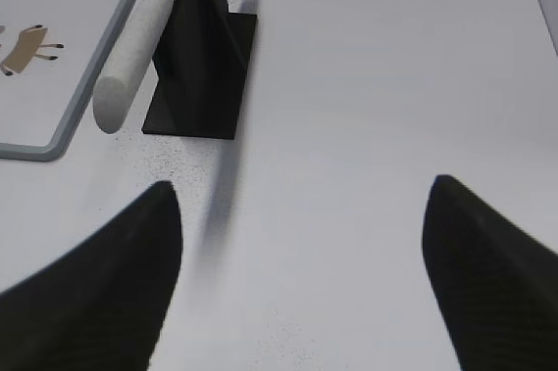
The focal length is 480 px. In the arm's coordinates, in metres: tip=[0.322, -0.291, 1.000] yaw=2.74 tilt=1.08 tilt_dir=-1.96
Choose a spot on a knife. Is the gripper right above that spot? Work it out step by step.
Knife: pixel (133, 52)
Spot straight below the gripper: below the picture
Error right in the picture ≈ -0.093 m
Error up in the picture ≈ 0.138 m
Picture right, in the arm's axes = (cos(yaw), sin(yaw)) = (cos(2.74), sin(2.74)) = (-0.920, 0.391)
Picture up, in the arm's axes = (-sin(yaw), cos(yaw)) = (-0.391, -0.920)
Move = error right * picture right + error up * picture up = -0.093 * (-0.920, 0.391) + 0.138 * (-0.391, -0.920) = (0.032, -0.163) m
Target = tip + move = (0.322, -0.291) + (0.032, -0.163) = (0.354, -0.454) m
Length of the move = sqrt(0.032^2 + (-0.163)^2) = 0.166 m
Lined up (within 0.02 m)? 0.166 >= 0.02, so no
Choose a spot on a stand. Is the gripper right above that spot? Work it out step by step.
Stand: pixel (206, 48)
Spot straight below the gripper: below the picture
Error right in the picture ≈ -0.082 m
Error up in the picture ≈ 0.237 m
Picture right, in the arm's axes = (cos(yaw), sin(yaw)) = (cos(2.74), sin(2.74)) = (-0.920, 0.391)
Picture up, in the arm's axes = (-sin(yaw), cos(yaw)) = (-0.391, -0.920)
Move = error right * picture right + error up * picture up = -0.082 * (-0.920, 0.391) + 0.237 * (-0.391, -0.920) = (-0.017, -0.250) m
Target = tip + move = (0.322, -0.291) + (-0.017, -0.250) = (0.305, -0.541) m
Length of the move = sqrt((-0.017)^2 + (-0.250)^2) = 0.251 m
Lined up (within 0.02 m)? 0.251 >= 0.02, so no
